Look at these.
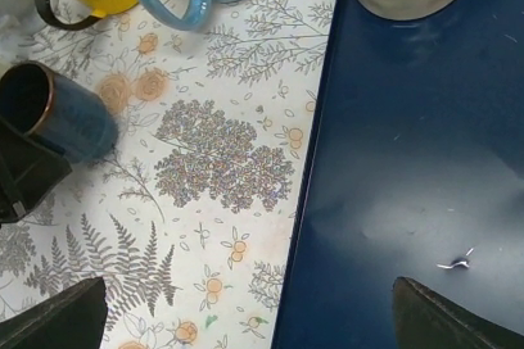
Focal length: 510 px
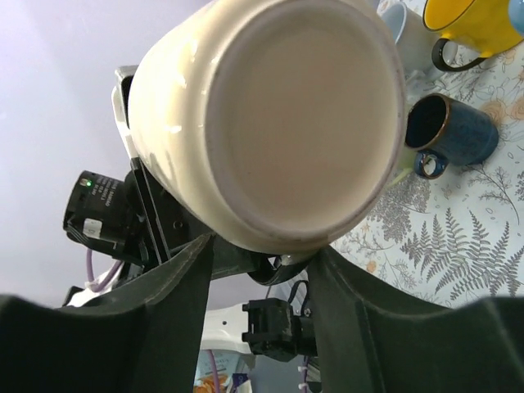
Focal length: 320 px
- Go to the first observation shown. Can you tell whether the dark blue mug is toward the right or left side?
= left
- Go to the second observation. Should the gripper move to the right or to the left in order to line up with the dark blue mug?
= right
